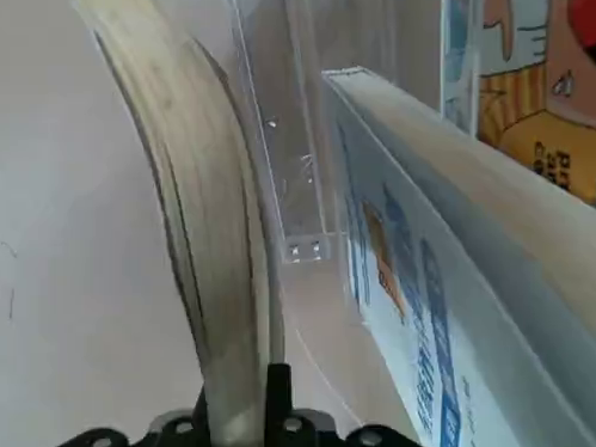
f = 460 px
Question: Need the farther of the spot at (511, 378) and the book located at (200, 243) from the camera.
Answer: Probably the spot at (511, 378).

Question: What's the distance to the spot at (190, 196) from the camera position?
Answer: Looks like 10.4cm.

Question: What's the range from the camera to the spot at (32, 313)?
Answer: 48.3cm.

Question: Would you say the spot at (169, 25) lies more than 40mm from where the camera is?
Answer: Yes

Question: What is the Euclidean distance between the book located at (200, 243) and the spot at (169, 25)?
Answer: My estimate is 5.1cm.

